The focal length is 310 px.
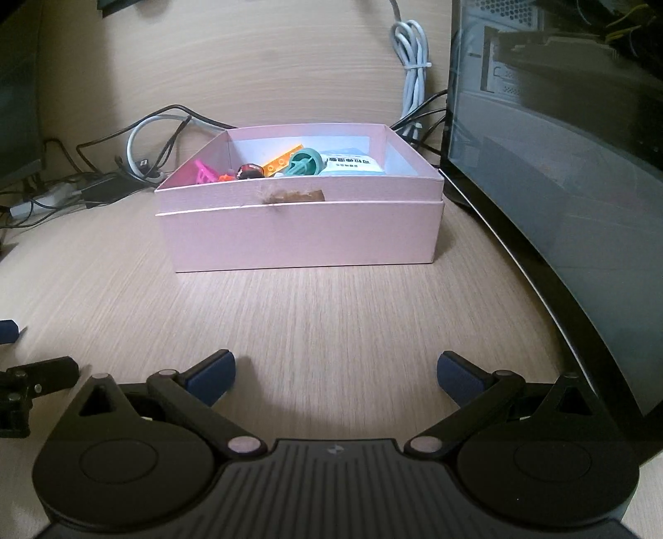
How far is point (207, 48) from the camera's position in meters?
0.296

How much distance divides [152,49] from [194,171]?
0.286 m

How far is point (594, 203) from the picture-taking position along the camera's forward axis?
0.392ft

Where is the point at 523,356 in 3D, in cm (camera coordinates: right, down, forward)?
(11.2, 4.3, 15.8)

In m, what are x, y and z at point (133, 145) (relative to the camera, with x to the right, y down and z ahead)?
(-0.316, -0.215, 0.368)

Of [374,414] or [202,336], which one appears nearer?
[374,414]

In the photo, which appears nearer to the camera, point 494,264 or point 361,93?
point 494,264

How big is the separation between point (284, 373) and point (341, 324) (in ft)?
0.149

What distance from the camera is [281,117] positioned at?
369 mm

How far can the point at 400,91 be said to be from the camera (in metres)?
0.348

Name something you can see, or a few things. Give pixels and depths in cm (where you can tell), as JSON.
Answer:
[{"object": "bundled white cable", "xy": [414, 75]}, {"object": "pink box", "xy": [298, 232], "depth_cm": 20.1}, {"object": "blue-white packet", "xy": [352, 165], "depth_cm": 27.3}, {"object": "dark computer case", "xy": [560, 166], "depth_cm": 14.6}, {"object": "teal round toy", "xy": [306, 163], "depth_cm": 26.1}, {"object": "orange brick", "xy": [283, 160]}]

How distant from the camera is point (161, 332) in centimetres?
16.9

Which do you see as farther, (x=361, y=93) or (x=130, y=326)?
(x=361, y=93)

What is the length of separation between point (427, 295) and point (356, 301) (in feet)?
0.155

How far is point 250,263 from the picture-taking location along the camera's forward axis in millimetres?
213

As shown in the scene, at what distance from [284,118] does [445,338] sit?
0.349m

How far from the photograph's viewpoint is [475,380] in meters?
0.095

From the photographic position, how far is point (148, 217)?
0.290 metres
